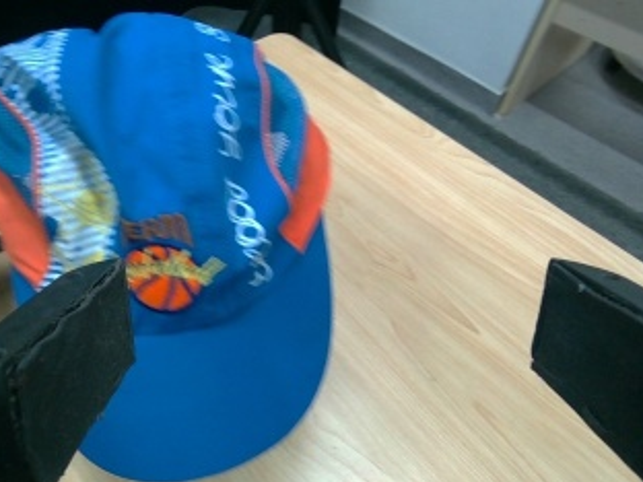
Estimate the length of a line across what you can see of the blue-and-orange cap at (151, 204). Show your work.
True span: about 20.5 cm
Edge pixels: (54, 31), (282, 435)
Span in pixels = sqrt((282 - 54)^2 + (435 - 31)^2) = 464 px
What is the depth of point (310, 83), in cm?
59.8
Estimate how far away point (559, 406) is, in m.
0.35
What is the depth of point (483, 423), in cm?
34.6
